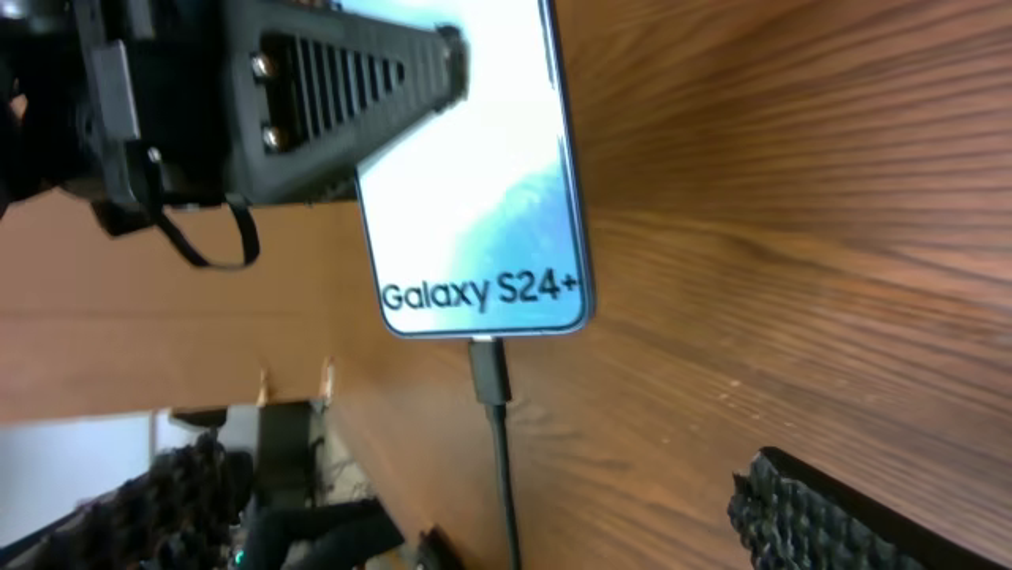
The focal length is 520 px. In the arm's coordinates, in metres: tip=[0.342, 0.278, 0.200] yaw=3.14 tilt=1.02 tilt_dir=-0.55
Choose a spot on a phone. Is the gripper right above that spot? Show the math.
Phone: at (468, 189)
Where the gripper would land: (898, 377)
Gap right in the image ≈ -0.046 m
Gap up in the image ≈ 0.064 m
Image right, in the arm's axes = (cos(yaw), sin(yaw)) = (cos(3.14), sin(3.14)) = (-1.000, 0.002)
Image up, in the arm's axes = (-sin(yaw), cos(yaw)) = (-0.002, -1.000)
Move = gap right × image right + gap up × image up = -0.046 × (-1.000, 0.002) + 0.064 × (-0.002, -1.000) = (0.046, -0.064) m
Goal = tip + move = (0.342, 0.278) + (0.046, -0.064) = (0.388, 0.214) m
Length of the move = √(0.046² + (-0.064)²) = 0.079 m
Lined up (within 0.02 m)? 0.079 ≥ 0.02, so no
